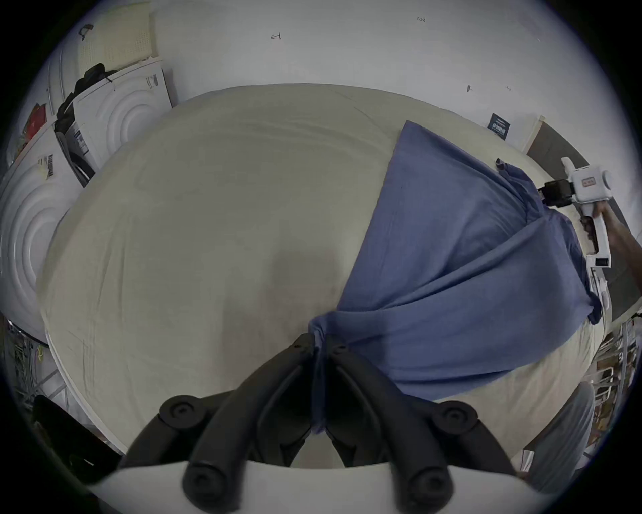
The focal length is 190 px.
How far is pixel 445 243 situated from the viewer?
0.520ft

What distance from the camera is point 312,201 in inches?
6.50

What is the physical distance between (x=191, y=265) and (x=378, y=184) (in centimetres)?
19.1

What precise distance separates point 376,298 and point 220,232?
0.449 feet

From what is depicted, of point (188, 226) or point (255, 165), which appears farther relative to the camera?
point (255, 165)

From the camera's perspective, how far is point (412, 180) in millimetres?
189

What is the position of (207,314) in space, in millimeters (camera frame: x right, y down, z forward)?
(-79, 39, 112)

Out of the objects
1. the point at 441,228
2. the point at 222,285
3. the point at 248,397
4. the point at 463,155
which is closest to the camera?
the point at 248,397

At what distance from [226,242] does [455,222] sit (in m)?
0.222

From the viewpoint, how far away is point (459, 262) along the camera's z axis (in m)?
0.155

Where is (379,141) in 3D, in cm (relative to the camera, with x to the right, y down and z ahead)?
(8.5, -17.2, 23.8)

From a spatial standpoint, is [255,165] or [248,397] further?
[255,165]

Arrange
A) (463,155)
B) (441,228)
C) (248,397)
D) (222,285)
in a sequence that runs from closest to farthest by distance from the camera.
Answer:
(248,397) → (222,285) → (441,228) → (463,155)

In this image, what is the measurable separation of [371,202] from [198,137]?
33.1 centimetres

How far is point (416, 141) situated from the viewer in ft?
0.724

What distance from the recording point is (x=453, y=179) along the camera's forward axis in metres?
0.193

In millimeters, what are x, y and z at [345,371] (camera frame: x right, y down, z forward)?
(10, 48, 71)

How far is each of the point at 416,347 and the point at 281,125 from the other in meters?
0.345

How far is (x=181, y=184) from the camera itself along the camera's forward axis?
0.590ft

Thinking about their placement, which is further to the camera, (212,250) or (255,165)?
(255,165)

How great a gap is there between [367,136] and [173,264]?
11.71 inches

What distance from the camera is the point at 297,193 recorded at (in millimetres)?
170

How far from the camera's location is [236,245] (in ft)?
0.459
